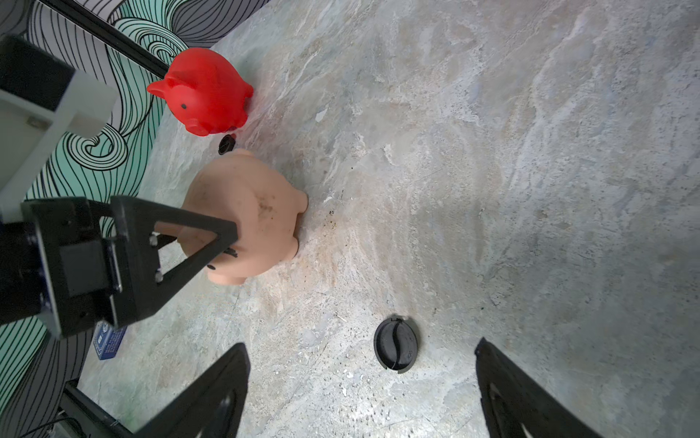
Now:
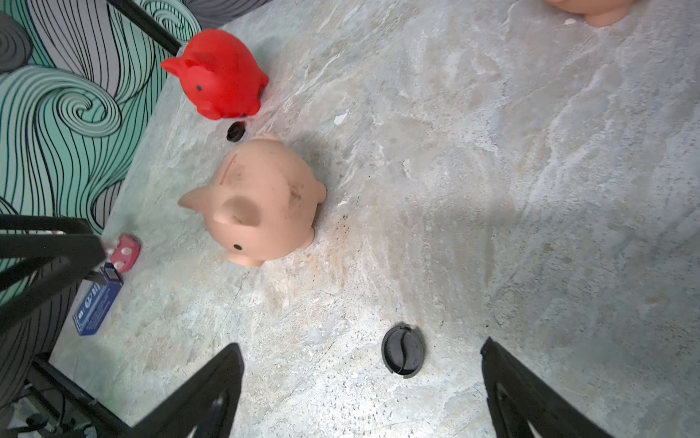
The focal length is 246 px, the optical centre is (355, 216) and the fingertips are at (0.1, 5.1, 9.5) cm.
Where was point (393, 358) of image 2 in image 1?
[387, 353]
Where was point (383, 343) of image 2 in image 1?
[375, 338]
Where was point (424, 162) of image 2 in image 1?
[405, 145]
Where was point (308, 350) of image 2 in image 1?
[304, 353]
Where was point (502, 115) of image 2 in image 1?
[481, 82]
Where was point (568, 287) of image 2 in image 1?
[567, 255]
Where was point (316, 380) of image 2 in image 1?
[313, 384]
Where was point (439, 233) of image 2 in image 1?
[425, 215]
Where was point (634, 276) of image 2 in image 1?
[643, 233]
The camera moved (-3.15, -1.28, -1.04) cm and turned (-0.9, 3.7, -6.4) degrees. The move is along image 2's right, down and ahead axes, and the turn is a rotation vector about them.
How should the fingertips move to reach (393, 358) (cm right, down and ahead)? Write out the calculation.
Same point in image 1: (387, 353)
Lens distortion: small
Corrected for the turn = (387, 353) rotated by (0.9, -3.7, 6.4) degrees = (356, 349)
Disparity in x = 356 - 393 = -37 px
Pixels from centre = 356 - 355 = 1 px
Depth = (focal length * move right - pixels from centre * move ahead) / disparity = (246 * (-3.15) - 1 * (-1.04)) / (-37) = (-774.9 - (-1.04)) / (-37) = -773.86 / (-37) = 20.9 cm
Right of the camera ≈ 3.2 cm
Down from the camera ≈ 11.2 cm
From the fingertips = (right, down, depth) - fingertips = (3.2, 11.2, 20.9) - (0.1, 5.1, 9.5) = (3.1, 6.1, 11.4) cm
Between the fingers? no
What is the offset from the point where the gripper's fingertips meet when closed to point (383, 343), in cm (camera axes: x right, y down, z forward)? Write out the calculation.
Same point in image 1: (375, 338)
Lens distortion: small
Corrected for the turn = (375, 338) rotated by (0.9, -3.7, 6.4) degrees = (346, 334)
Disparity in x = 346 - 383 = -37 px
Pixels from centre = 346 - 355 = -9 px
Depth = (focal length * move right - pixels from centre * move ahead) / disparity = (246 * (-3.15) - (-9) * (-1.04)) / (-37) = (-774.9 - 9.36) / (-37) = -784.26 / (-37) = 21.2 cm
Right of the camera ≈ 2.4 cm
Down from the camera ≈ 10.2 cm
From the fingertips = (right, down, depth) - fingertips = (2.4, 10.2, 21.2) - (0.1, 5.1, 9.5) = (2.3, 5.1, 11.7) cm
Between the fingers? no
